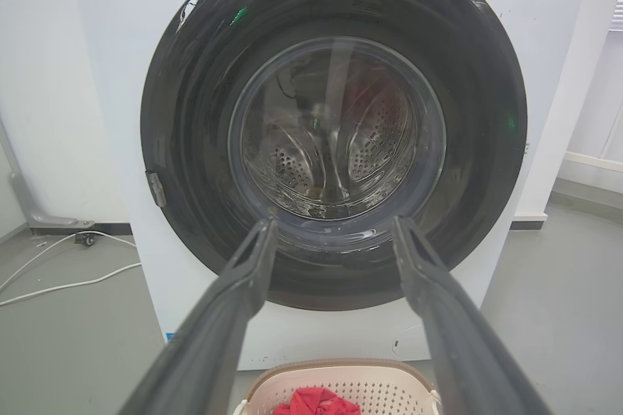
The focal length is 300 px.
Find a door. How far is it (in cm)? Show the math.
Location: (198, 120)
Edges: (143, 155), (521, 155)
Span in the image = 521 − 143 = 378 px
True span ≈ 49.1 cm
Depth = focal length × true span ÷ span in the image = 300 × 49.1 ÷ 378 = 39.0 cm
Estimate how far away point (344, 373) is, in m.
0.511
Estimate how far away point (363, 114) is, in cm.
43.9
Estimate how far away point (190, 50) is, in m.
0.324
